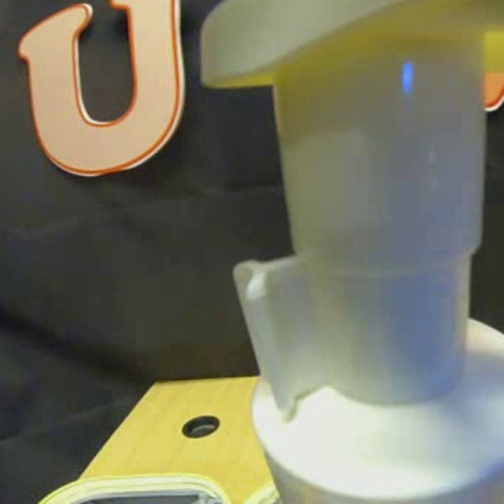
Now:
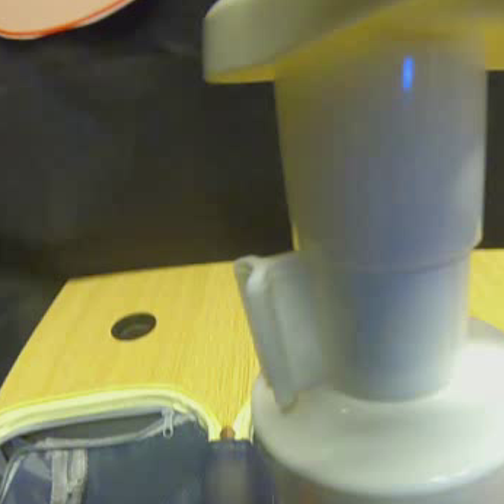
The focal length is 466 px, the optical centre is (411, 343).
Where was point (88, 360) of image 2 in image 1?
[160, 450]
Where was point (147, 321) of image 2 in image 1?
[213, 422]
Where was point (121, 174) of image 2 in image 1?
[187, 297]
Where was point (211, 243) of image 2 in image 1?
hidden
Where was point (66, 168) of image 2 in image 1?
[141, 290]
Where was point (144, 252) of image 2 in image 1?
[215, 361]
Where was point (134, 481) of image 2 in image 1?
out of view
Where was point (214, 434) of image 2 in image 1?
out of view
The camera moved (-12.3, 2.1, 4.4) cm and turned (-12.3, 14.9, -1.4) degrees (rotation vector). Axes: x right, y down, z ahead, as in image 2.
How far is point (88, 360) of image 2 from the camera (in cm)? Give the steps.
In image 1: (160, 450)
Lens distortion: too large to triangulate
Depth by eye: about 43.8 cm
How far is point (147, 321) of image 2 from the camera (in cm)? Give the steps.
In image 1: (213, 422)
Lens distortion: too large to triangulate
Depth by eye: about 51.2 cm
